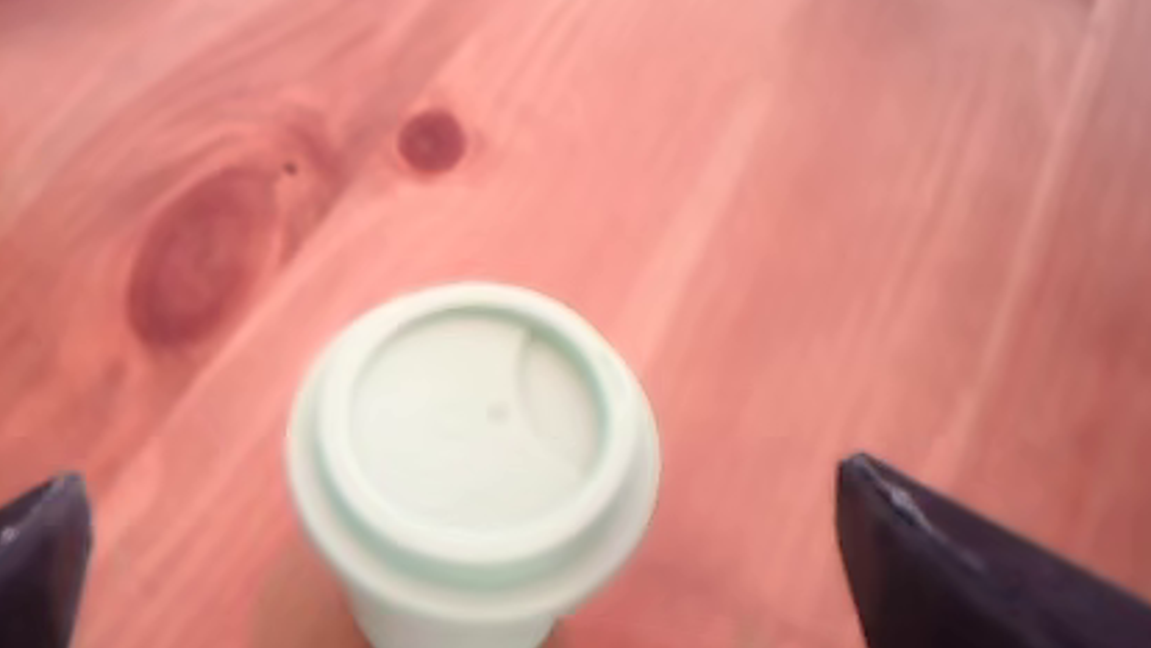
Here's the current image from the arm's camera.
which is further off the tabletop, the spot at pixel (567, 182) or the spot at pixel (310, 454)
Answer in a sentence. It's the spot at pixel (310, 454).
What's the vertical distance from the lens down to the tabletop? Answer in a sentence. It's 14.7 centimetres up.
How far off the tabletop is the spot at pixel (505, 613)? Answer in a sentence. Its height is 3.7 centimetres.
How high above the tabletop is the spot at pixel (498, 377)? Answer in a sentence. Its height is 4.0 centimetres.
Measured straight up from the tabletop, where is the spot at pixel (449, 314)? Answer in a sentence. Its height is 4.1 centimetres.
